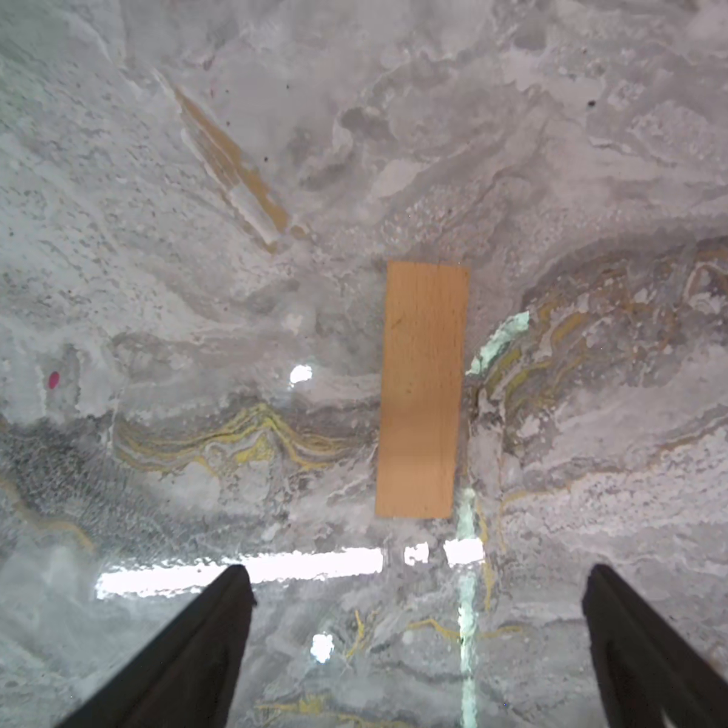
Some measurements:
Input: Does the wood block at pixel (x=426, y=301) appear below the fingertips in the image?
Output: No.
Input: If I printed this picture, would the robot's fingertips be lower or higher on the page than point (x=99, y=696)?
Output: Higher.
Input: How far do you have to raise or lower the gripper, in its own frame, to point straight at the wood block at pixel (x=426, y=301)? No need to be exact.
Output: Up by 0.05 m.
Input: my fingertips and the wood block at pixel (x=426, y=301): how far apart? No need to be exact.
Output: About 0.07 m.
